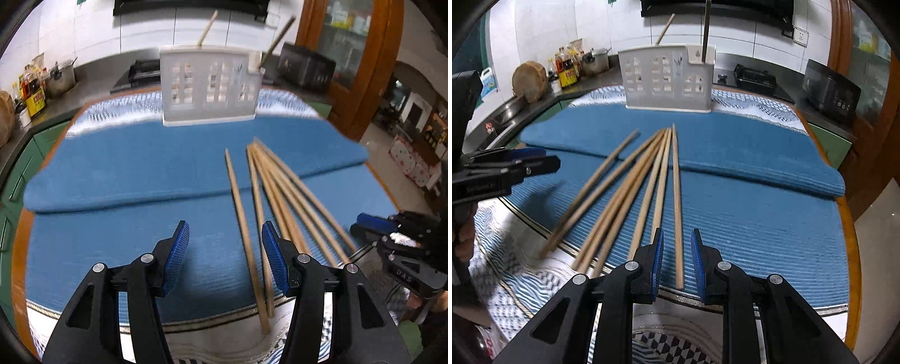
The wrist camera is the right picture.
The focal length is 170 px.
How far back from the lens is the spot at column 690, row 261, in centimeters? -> Around 14.7cm
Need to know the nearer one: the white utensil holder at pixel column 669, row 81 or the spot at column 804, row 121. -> The white utensil holder at pixel column 669, row 81
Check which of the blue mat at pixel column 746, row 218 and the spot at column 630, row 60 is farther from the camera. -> The spot at column 630, row 60
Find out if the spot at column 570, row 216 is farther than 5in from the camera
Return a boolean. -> True
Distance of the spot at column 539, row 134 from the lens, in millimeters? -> Around 301mm
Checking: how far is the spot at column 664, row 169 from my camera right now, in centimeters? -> Around 21.1cm
